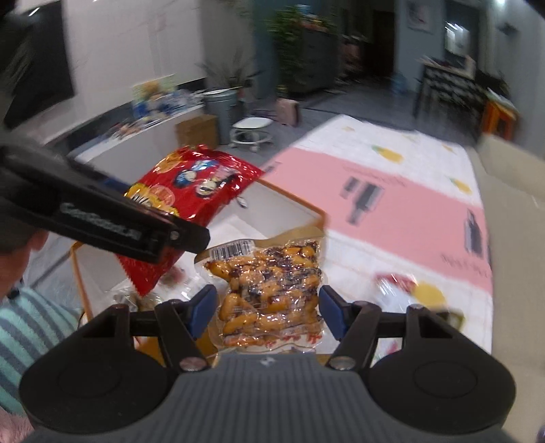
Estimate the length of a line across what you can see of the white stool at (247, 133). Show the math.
True span ≈ 29.1 cm
Opposite edges: (230, 132), (271, 135)
Apparent span = √((271 − 230)² + (135 − 132)²) = 41 px
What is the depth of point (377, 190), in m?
0.556
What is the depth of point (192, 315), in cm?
9.7
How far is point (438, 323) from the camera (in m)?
0.069
